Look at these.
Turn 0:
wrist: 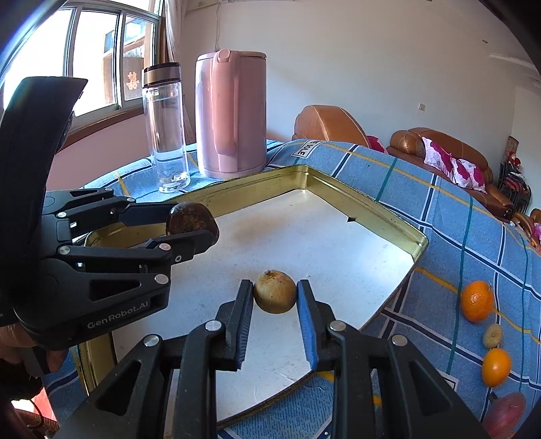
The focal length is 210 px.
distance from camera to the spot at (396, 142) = 1969 mm
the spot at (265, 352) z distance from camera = 127 mm
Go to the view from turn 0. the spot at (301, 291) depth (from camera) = 106 mm
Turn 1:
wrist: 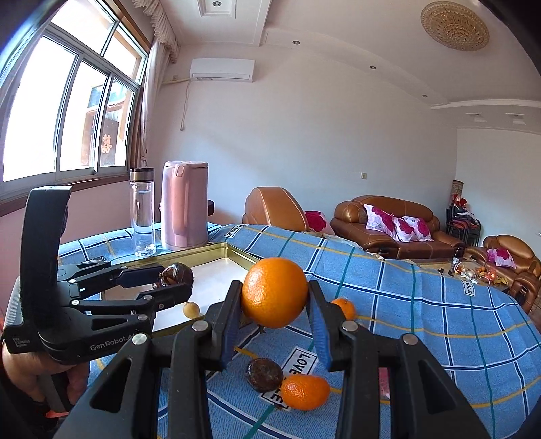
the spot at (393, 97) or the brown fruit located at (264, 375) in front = the brown fruit located at (264, 375)
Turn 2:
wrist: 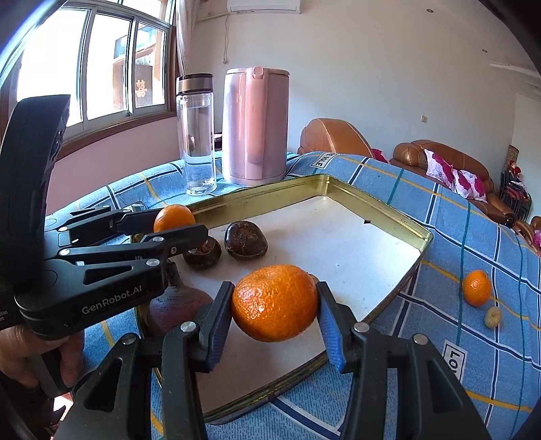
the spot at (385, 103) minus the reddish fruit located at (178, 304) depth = 1743 mm
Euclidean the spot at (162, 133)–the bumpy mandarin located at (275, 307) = 1897 mm
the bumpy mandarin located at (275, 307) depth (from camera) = 90 mm
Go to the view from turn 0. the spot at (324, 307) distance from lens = 94 mm
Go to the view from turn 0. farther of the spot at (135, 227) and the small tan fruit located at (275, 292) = the spot at (135, 227)
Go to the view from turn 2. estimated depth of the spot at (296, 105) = 2022 mm
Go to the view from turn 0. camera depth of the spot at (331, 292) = 166 mm
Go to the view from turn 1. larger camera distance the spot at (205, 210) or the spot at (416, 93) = the spot at (416, 93)
